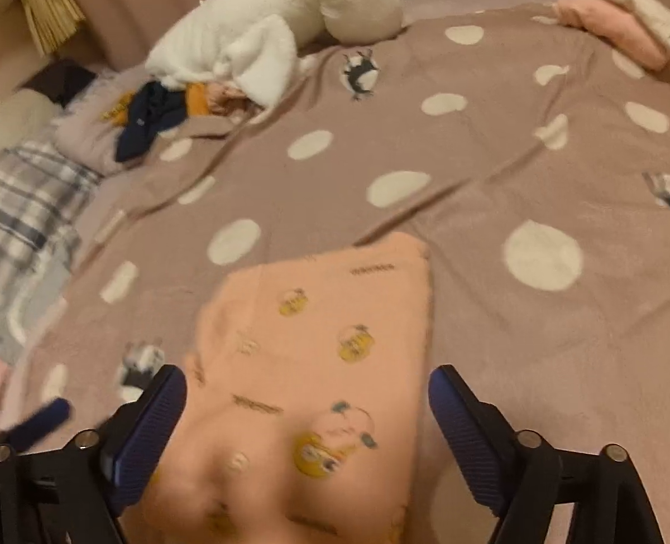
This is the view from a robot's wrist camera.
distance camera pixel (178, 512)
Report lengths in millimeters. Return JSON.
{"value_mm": 168}
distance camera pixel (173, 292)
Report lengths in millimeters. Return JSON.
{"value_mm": 357}
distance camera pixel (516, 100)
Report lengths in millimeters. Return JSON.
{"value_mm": 375}
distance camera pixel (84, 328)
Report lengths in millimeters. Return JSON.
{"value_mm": 381}
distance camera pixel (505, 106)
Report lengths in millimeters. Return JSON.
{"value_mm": 376}
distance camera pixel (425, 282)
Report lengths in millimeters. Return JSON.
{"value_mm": 233}
